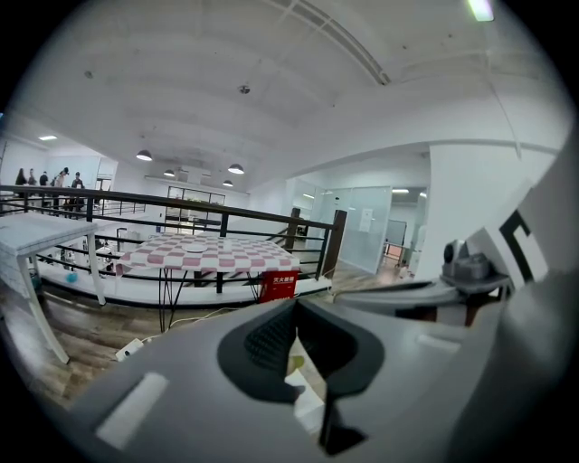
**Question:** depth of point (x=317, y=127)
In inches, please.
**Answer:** 98.5

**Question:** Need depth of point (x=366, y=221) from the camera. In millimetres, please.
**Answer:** 3405

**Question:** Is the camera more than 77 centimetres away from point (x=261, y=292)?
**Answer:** Yes

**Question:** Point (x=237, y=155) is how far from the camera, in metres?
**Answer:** 4.587

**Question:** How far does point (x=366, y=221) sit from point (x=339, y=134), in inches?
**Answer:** 91.2

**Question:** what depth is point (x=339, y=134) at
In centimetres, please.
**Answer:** 201.2

